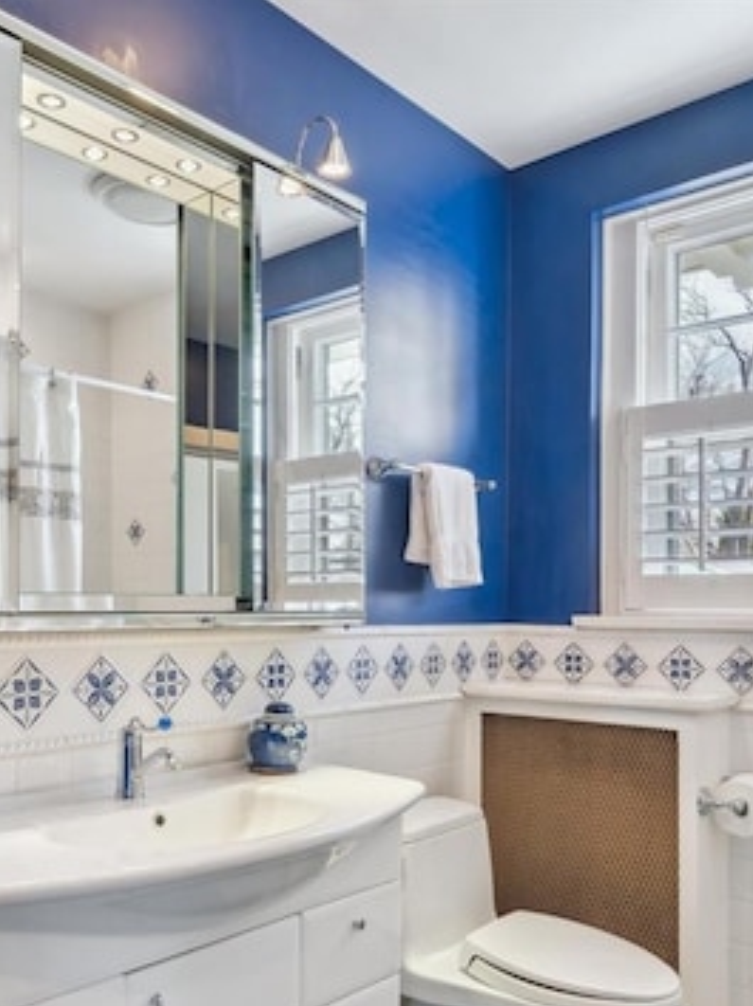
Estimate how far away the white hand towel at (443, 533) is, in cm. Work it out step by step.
Edges: (437, 462), (444, 590)
Actual span ≈ 32.4 cm
Apparent span = √((444 − 437)² + (590 − 462)²) = 128 px
Focal length ≈ 890 px
Depth = focal length × actual span ÷ apparent span = 890 × 32.4 ÷ 128 = 225.3 cm
